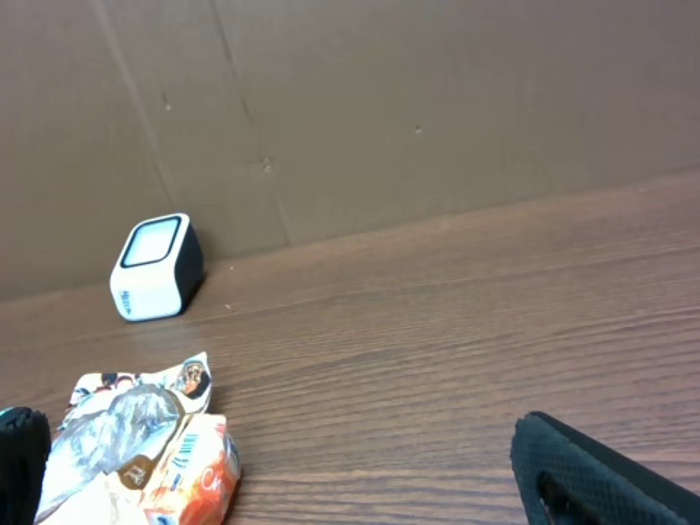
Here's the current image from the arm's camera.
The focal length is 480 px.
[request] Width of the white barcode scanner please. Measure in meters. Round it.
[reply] It's about 0.12 meters across.
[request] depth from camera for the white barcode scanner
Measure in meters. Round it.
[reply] Maybe 0.56 meters.
